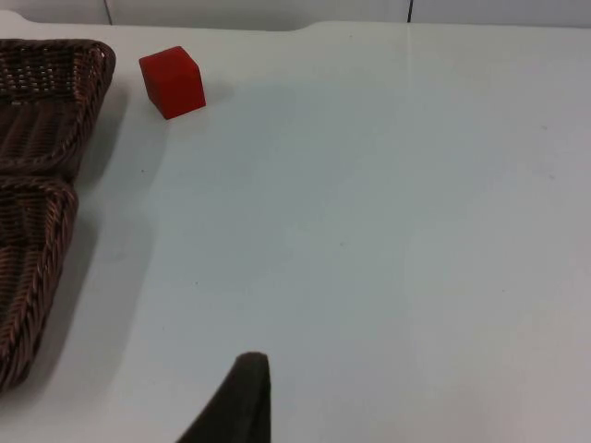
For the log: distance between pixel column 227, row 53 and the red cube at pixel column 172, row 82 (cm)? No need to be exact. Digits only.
14
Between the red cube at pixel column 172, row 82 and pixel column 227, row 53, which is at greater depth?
pixel column 227, row 53
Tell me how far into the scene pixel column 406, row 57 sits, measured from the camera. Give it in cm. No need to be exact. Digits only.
68
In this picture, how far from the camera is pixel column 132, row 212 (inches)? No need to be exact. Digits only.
21
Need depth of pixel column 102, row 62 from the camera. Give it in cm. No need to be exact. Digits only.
56
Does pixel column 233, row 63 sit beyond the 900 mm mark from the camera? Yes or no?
no
